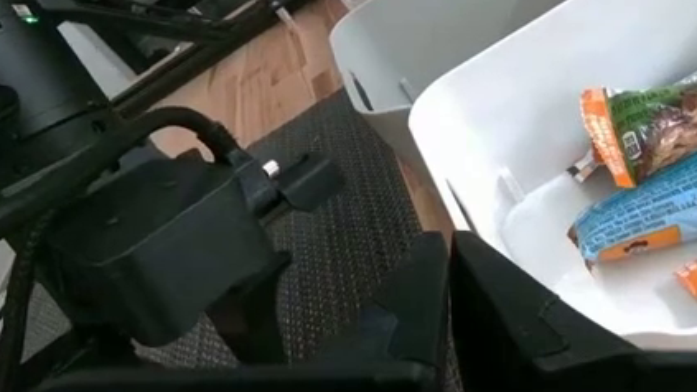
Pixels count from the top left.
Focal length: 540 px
* **pixel (15, 211) depth (from camera):** 15.2 centimeters
* **pixel (401, 350) depth (from camera):** 6.1 centimeters
* **pixel (671, 287) depth (from camera):** 19.0 centimeters
* **pixel (256, 330) depth (from camera):** 22.5 centimeters
* **pixel (96, 106) depth (from camera):** 19.8 centimeters
* **pixel (338, 61) depth (from camera):** 31.5 centimeters
* **pixel (246, 369) camera range:** 3.7 centimeters
* **straight-line distance pixel (671, 287) to pixel (256, 330):** 16.2 centimeters
